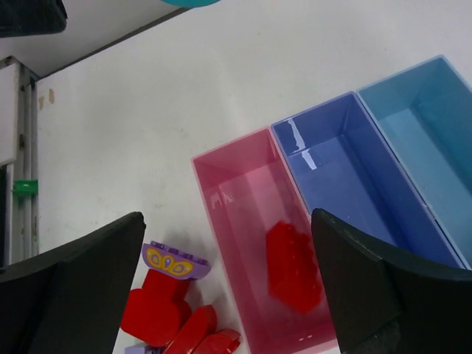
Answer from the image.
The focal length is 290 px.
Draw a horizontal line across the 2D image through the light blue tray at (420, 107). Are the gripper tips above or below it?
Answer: below
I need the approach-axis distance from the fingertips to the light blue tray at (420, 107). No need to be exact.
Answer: ~15 cm
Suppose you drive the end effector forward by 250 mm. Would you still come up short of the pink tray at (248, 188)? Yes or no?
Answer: no
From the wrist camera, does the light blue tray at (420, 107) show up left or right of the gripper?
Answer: right
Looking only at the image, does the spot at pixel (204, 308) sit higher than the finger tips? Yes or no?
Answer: no
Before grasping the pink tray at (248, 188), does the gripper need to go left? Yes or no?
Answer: no
